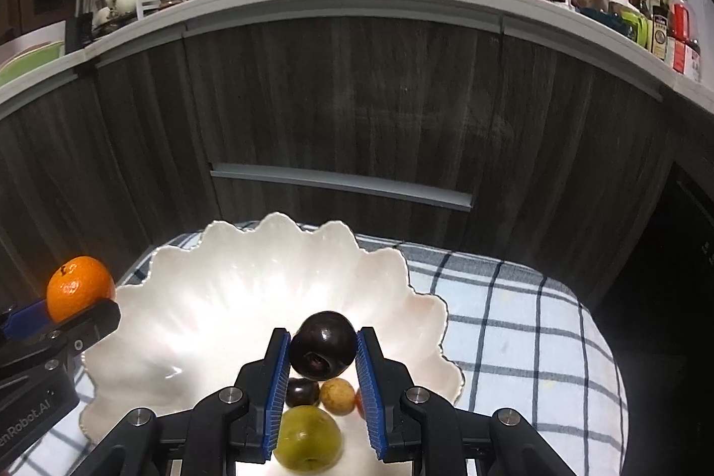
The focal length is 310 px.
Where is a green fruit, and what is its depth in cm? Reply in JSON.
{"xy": [311, 441], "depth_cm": 16.5}
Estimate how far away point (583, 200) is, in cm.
43.4
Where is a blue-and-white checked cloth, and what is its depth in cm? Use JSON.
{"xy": [529, 350], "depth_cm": 24.2}
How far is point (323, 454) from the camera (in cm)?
16.6
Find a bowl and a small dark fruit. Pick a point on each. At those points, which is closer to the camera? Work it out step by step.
Bowl: pixel (207, 305), depth ≈ 28.7 cm
Small dark fruit: pixel (322, 350), depth ≈ 10.5 cm
Depths: 10.5 < 28.7
Closer to the camera: small dark fruit
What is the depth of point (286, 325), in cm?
28.1
